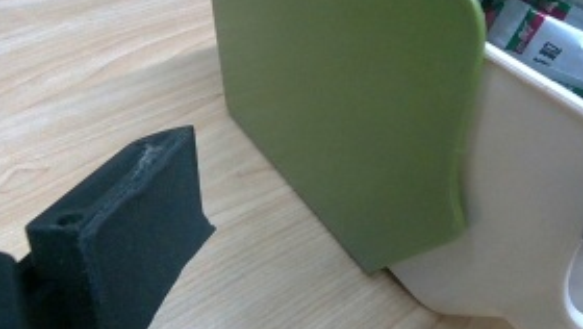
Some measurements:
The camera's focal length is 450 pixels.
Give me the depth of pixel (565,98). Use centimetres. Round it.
7 cm.
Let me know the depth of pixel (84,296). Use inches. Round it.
3 in.
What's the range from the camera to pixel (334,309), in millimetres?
174 mm.
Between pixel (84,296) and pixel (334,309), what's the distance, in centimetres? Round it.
12 cm.
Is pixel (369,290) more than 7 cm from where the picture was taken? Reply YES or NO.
YES.
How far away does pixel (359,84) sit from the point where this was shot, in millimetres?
128 mm.
